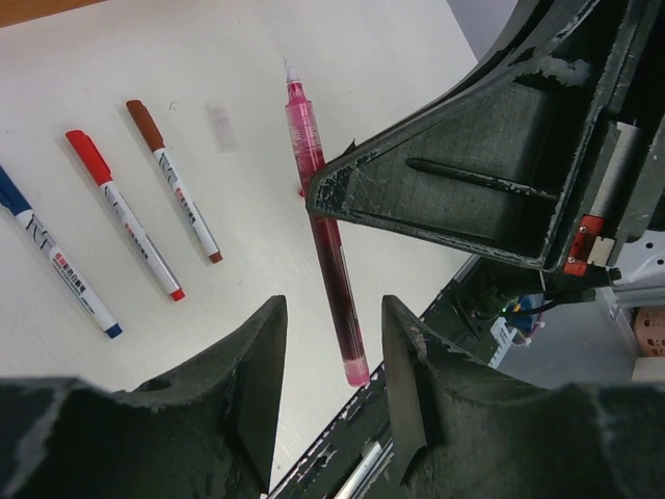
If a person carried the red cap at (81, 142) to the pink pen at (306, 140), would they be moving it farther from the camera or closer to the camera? Closer.
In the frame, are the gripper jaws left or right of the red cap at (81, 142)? Right.
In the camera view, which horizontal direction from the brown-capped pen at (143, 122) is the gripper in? Right.
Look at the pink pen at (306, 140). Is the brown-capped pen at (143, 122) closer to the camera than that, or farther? Farther.
